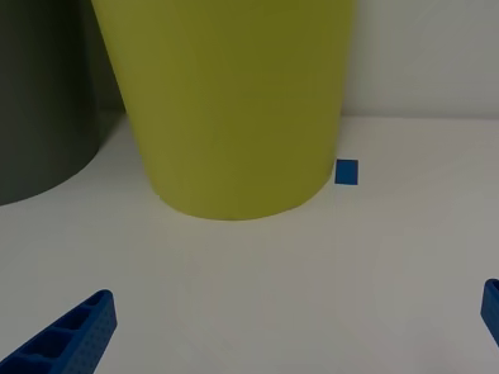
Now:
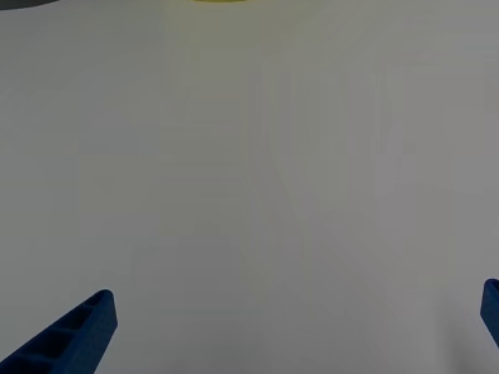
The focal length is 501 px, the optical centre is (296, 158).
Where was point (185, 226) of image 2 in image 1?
out of view
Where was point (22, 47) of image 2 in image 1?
out of view
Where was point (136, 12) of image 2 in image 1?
[112, 227]
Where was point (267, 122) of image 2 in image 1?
out of view
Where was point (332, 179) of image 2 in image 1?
out of view
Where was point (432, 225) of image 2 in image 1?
out of view
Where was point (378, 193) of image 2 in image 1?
out of view
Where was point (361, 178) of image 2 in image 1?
out of view
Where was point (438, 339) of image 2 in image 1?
out of view
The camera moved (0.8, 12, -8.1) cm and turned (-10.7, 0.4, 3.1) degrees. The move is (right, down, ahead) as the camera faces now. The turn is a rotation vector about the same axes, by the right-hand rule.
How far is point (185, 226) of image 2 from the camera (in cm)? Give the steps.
In image 1: out of view, so can't triangulate
Depth by eye ~ 25.4 cm
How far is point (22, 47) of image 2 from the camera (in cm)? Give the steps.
In image 1: out of view, so can't triangulate
Depth by eye ~ 40.2 cm
